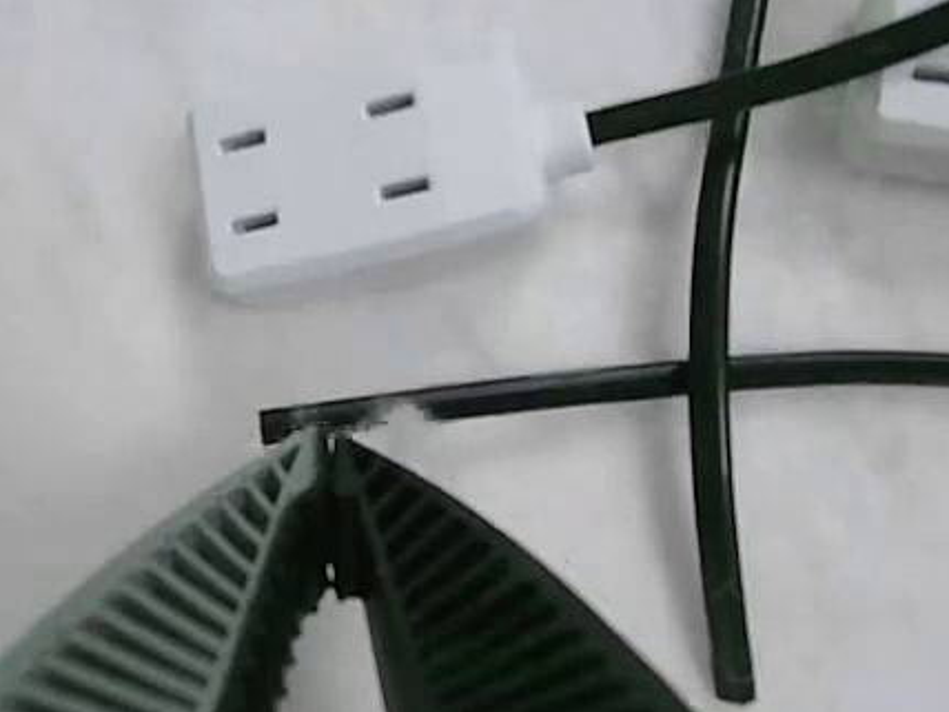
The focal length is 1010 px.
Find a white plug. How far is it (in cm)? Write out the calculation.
Pixel: (322, 189)
Opposite edges: (203, 204), (586, 132)
Span in pixels = √((586 − 203)² + (204 − 132)²) = 390 px
Real span ≈ 5.2 cm
Distance = focal length × real span ÷ span in pixels = 1010 × 5.2 ÷ 390 = 13.5 cm
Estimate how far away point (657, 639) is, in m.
0.13
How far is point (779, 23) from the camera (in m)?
0.14
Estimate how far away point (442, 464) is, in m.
0.13
